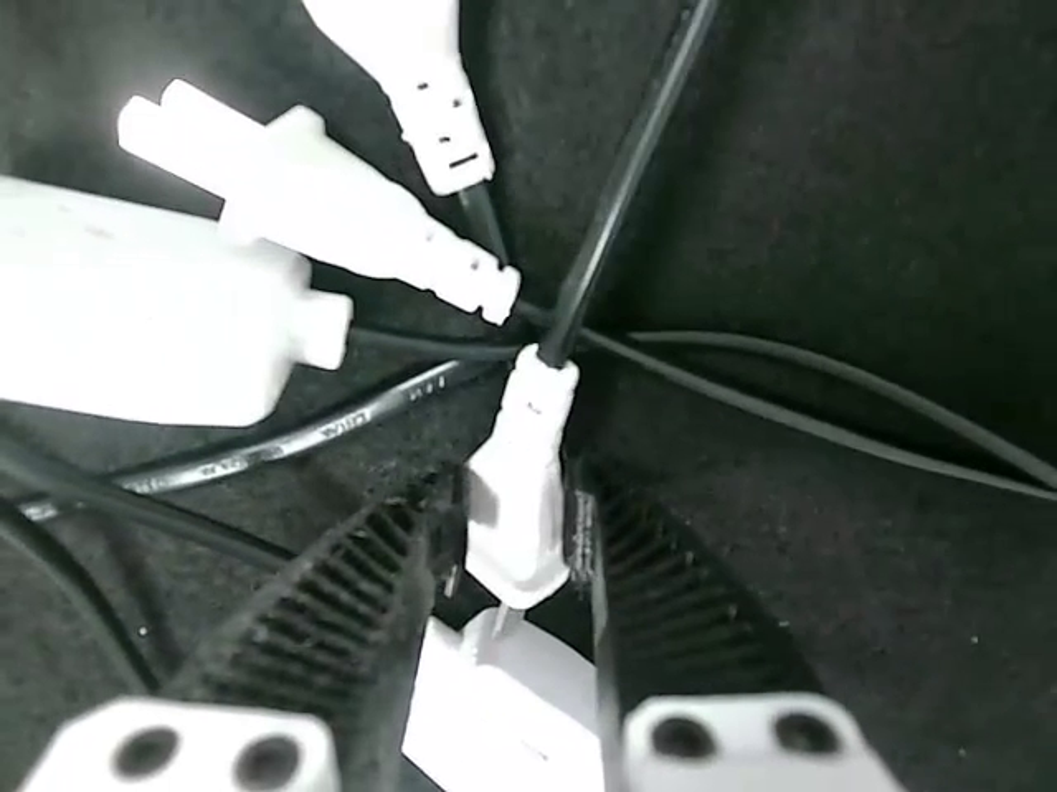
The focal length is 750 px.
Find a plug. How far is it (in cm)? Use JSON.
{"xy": [530, 434], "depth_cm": 11.2}
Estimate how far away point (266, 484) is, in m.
0.131
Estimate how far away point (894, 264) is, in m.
0.109
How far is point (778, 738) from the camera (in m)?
0.073
